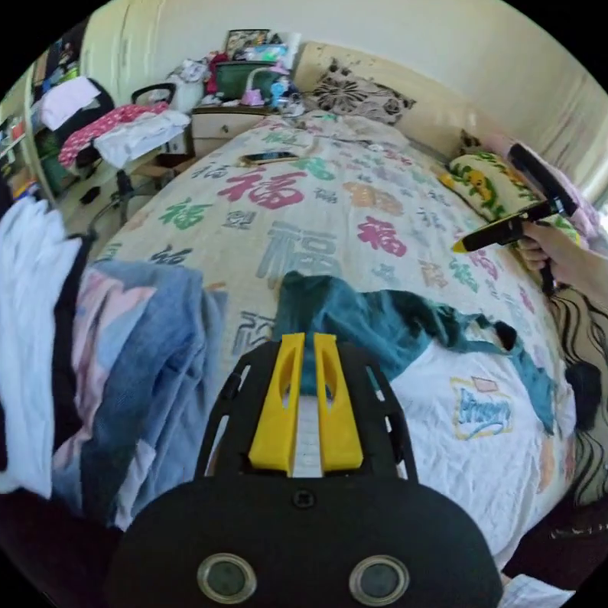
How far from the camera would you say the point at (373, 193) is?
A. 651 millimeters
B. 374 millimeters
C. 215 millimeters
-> A
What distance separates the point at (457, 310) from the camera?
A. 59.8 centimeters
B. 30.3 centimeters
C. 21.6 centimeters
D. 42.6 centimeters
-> D
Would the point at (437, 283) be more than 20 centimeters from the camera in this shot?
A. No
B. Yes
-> B
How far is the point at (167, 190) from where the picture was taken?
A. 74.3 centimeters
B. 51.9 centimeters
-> B
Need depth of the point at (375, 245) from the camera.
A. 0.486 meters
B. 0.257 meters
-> A
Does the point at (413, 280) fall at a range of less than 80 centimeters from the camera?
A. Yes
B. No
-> A
